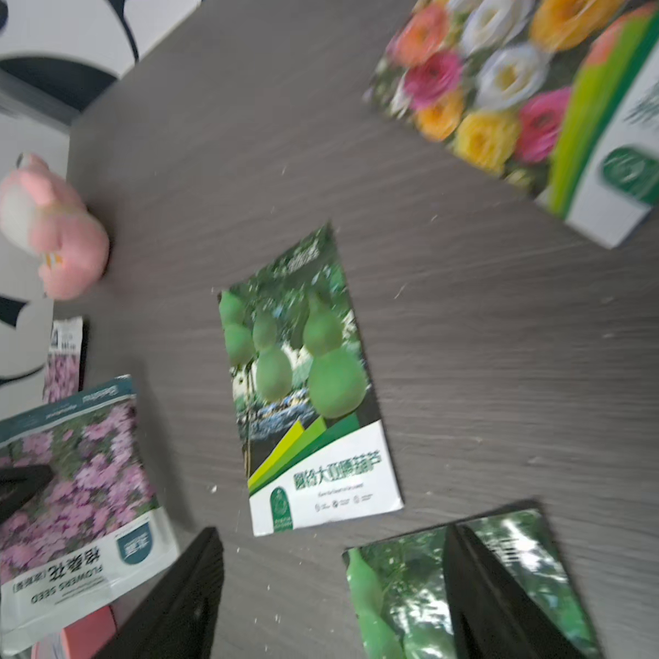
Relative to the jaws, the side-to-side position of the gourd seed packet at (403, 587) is 32 millimeters right.
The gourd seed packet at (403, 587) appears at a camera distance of 195 millimeters.
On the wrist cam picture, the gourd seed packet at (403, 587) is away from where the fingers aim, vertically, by 112 millimeters down.
